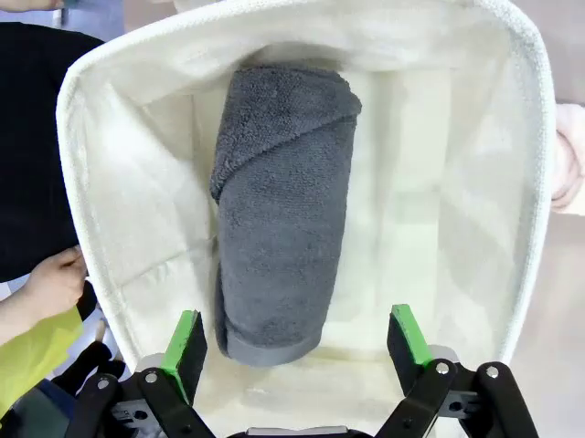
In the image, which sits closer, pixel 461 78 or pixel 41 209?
pixel 461 78

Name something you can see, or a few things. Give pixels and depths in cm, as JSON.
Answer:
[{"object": "dark grey towel", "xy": [279, 209], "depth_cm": 17.7}]

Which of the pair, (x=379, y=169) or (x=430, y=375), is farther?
(x=379, y=169)

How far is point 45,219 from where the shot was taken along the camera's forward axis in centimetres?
34.4

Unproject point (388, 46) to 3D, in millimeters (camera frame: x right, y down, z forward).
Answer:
(49, -89, 145)

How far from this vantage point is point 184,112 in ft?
0.755

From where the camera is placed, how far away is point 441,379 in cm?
8.6

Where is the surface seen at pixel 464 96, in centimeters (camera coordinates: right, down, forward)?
(10.7, -7.9, 17.6)

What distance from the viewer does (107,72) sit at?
0.446 ft

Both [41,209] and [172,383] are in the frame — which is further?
[41,209]

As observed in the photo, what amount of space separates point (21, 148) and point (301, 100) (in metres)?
0.365

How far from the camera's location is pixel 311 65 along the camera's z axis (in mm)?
174

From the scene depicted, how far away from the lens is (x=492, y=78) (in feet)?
0.417

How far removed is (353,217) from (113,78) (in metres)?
0.191

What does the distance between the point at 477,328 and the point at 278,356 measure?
0.133m

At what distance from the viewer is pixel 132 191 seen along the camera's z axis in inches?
7.42

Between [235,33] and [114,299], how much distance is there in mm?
164

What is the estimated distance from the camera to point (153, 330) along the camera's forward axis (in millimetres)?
206
